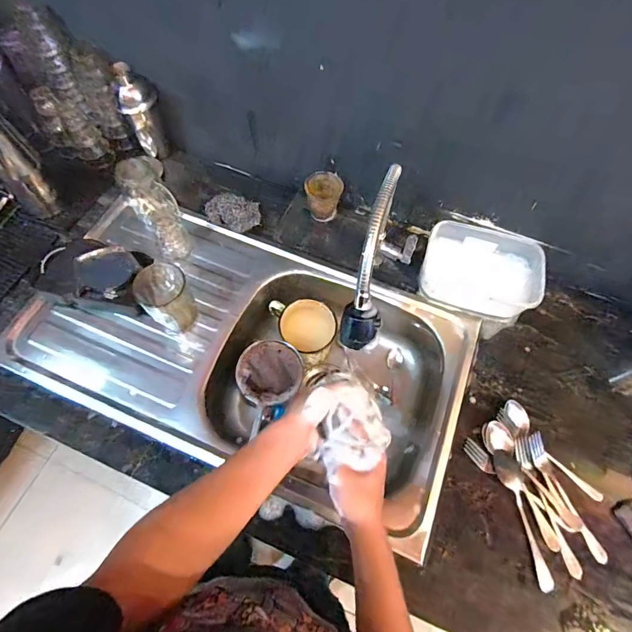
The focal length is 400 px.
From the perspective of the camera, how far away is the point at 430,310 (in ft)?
2.386

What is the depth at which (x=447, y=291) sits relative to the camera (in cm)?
73.6

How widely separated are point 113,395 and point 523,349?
2.302ft

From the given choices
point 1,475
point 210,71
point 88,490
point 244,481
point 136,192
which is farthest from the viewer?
point 88,490

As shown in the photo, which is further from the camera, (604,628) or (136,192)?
(136,192)

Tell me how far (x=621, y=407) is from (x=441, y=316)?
0.319 meters

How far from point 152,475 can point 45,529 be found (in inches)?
47.57

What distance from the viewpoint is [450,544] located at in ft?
1.889

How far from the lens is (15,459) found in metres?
1.372

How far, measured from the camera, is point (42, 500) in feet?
4.707

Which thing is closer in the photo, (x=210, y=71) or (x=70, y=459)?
(x=210, y=71)

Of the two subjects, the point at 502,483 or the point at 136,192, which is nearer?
the point at 502,483

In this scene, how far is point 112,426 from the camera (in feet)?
2.055

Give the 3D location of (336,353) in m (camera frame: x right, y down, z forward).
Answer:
(0.043, 0.074, 0.813)

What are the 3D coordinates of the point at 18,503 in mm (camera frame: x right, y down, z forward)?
(-997, 625, 1391)

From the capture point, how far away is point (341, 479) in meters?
0.482

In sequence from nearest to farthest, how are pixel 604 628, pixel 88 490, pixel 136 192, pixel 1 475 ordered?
pixel 604 628 < pixel 136 192 < pixel 1 475 < pixel 88 490

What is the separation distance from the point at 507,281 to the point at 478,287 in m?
0.052

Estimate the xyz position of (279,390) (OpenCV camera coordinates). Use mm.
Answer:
(-62, 128, 700)

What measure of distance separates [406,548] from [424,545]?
26 millimetres

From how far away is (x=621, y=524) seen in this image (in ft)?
1.923

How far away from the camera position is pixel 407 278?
2.452 feet

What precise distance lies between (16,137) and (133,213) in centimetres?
21.3
